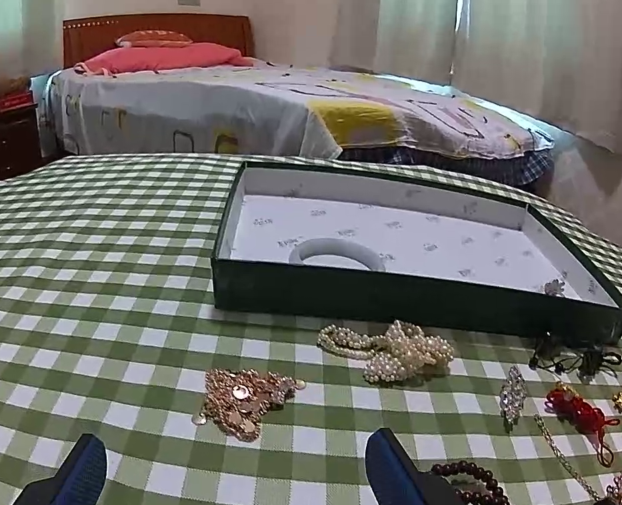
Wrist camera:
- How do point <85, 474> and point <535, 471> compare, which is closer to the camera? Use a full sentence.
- Between point <85, 474> and point <535, 471>, the one that comes first in depth is point <85, 474>.
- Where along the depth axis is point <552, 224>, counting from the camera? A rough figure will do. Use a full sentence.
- The distance between the camera and point <552, 224> comes out to 40 cm.
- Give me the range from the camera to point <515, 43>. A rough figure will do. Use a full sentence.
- Along the camera's viewing axis, point <515, 43> is 150 cm out.
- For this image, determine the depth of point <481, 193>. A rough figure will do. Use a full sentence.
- Relative to the camera, point <481, 193> sits at a depth of 44 cm.
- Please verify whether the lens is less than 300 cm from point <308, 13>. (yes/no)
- Yes
